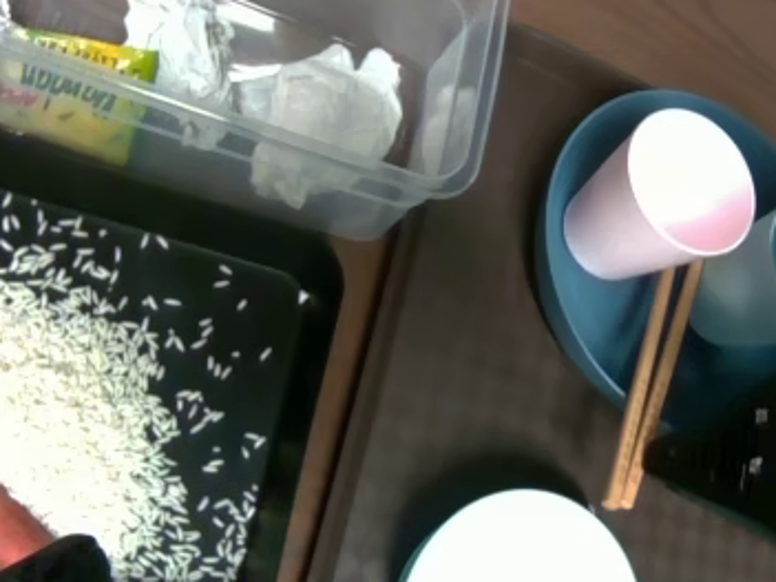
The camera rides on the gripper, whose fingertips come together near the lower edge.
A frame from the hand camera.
Would lining up on the pink cup mean heading right? True or false?
true
Does the end effector have to travel left to line up with the brown tray at (483, 417)? True or false?
false
Must the end effector translate rightward to align with the chopstick at (659, 348)? True or false?
true
